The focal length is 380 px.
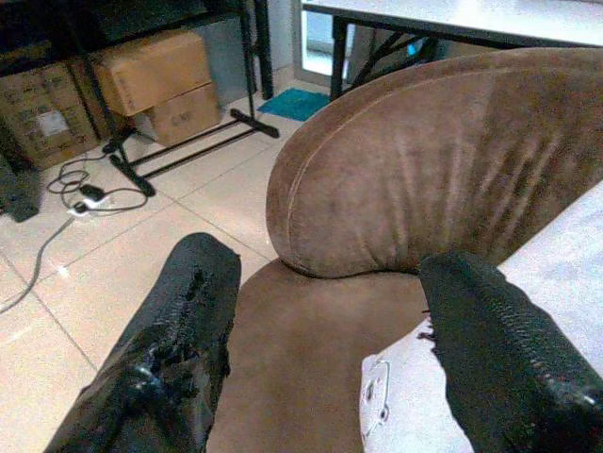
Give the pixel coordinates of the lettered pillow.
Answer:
(424, 396)

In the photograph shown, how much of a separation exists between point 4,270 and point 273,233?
3.548 ft

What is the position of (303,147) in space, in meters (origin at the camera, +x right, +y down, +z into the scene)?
(0.002, -0.114, 0.570)

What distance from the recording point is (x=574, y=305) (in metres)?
0.25

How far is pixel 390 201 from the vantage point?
1.902 feet

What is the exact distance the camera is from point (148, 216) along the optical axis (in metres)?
1.36

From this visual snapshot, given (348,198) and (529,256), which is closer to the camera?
(529,256)

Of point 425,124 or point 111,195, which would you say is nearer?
point 425,124

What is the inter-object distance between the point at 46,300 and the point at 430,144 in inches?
44.69

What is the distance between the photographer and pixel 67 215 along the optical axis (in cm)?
139.1

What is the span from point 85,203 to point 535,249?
1.43m

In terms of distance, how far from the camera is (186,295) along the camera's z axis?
0.07 m

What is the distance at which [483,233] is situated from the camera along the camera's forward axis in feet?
1.81

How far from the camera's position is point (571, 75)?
0.49m

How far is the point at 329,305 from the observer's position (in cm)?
59.8

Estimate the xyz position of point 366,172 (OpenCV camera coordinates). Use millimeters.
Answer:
(94, -77, 562)

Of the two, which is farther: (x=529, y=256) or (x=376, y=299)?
(x=376, y=299)

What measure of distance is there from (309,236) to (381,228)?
11.3 centimetres
